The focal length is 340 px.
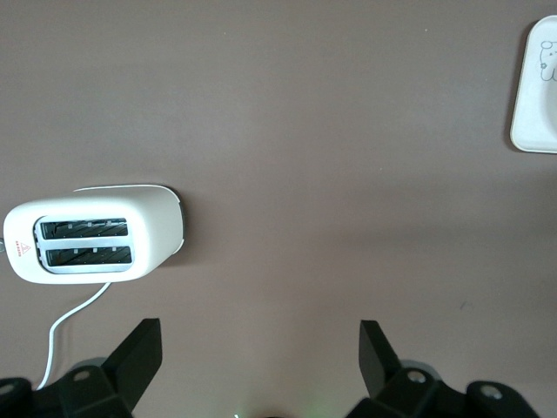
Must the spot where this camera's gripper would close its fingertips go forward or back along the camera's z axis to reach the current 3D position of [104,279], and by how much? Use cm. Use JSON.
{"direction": "forward", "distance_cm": 34.4}

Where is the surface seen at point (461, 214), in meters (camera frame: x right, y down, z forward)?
(0.337, 0.004, 0.627)

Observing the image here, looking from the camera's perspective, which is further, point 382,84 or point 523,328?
point 523,328

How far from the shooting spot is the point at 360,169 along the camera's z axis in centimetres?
61.7

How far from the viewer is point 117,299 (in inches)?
26.64

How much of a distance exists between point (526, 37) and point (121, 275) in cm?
76.7

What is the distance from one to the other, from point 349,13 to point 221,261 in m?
0.500

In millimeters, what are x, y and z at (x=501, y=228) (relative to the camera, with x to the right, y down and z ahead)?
(415, 30, 630)

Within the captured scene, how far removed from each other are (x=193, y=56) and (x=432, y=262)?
582mm

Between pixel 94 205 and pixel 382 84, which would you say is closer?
pixel 94 205

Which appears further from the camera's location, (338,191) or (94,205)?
(338,191)

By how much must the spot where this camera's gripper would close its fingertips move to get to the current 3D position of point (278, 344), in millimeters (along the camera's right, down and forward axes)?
(6, 206, 521)

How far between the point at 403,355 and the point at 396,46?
58.9 cm

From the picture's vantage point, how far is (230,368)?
69.8 centimetres

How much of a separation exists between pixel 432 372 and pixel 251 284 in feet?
1.361

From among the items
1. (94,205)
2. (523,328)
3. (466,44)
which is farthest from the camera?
(523,328)

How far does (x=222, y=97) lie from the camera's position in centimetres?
60.0

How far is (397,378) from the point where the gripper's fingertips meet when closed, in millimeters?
76

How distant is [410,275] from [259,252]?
0.295 metres

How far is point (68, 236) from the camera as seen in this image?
20.23 inches

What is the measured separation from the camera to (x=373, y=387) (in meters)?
0.127

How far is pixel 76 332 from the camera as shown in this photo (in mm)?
693

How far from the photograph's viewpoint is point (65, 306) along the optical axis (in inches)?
26.82

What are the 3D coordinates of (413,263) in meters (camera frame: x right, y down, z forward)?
(0.255, 0.097, 0.647)

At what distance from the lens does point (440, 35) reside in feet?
1.876

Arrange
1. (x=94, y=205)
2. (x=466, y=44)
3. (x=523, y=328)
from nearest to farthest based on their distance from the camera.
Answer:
(x=94, y=205) < (x=466, y=44) < (x=523, y=328)

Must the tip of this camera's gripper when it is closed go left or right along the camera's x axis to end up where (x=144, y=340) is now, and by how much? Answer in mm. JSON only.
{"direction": "left", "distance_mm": 44}
